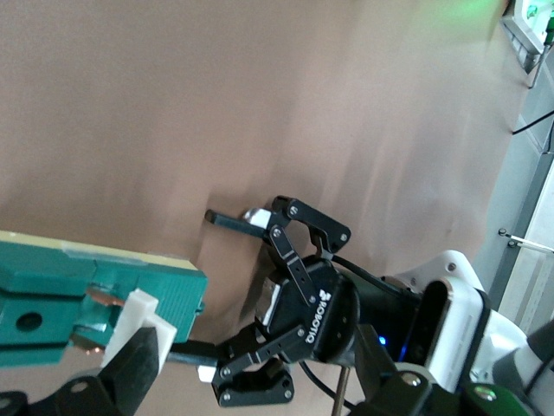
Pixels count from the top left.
**Length of the straight line joining the lever at [135, 325] and the surface at [173, 227]?**
8.3 cm

**Which is nearer to the camera, would you say: the surface at [70, 306] or the surface at [312, 289]?**
the surface at [70, 306]

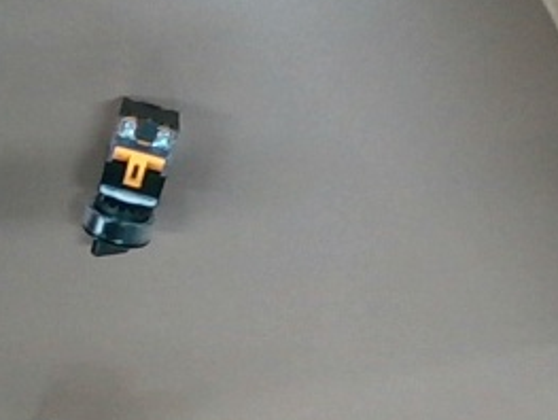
**Length of the straight line joining the surface at [115, 183] and the surface at [355, 170]?**
12.6 cm

